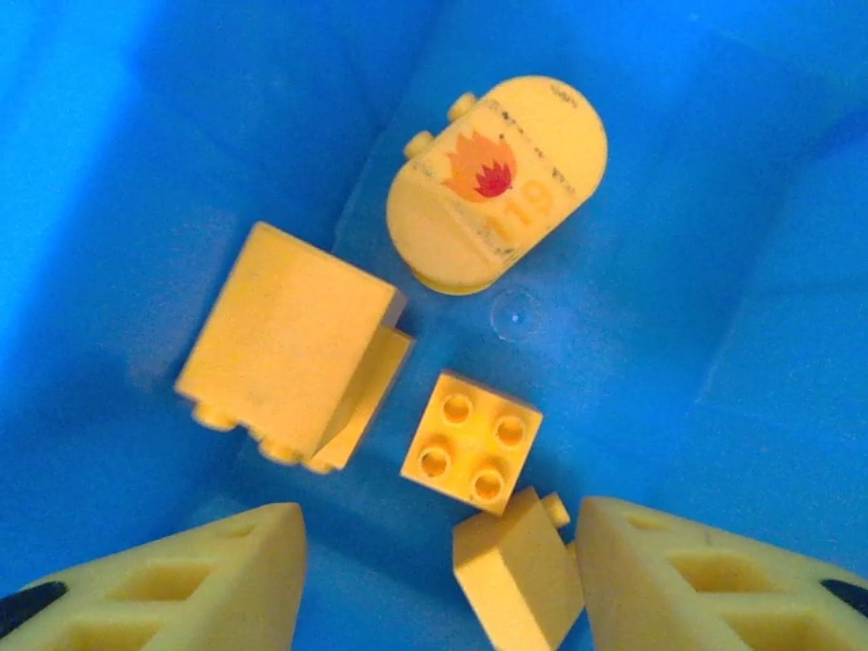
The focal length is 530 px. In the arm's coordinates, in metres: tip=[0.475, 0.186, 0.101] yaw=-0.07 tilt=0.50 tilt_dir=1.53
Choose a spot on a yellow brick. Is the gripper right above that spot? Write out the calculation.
Yellow brick: pixel (475, 437)
Where the gripper would land: (443, 466)
Gap right in the image ≈ 0.009 m
Gap up in the image ≈ 0.008 m
Image right, in the arm's axes = (cos(yaw), sin(yaw)) = (cos(-0.07), sin(-0.07)) = (0.998, -0.070)
Image up, in the arm's axes = (-sin(yaw), cos(yaw)) = (0.070, 0.998)
Move = gap right * image right + gap up * image up = 0.009 * (0.998, -0.070) + 0.008 * (0.070, 0.998) = (0.010, 0.007) m
New position = tip + move = (0.475, 0.186) + (0.010, 0.007) = (0.485, 0.193) m
Distance to move = sqrt(0.010^2 + 0.007^2) = 0.012 m
Lined up (within 0.02 m)? 0.012 < 0.02, so yes
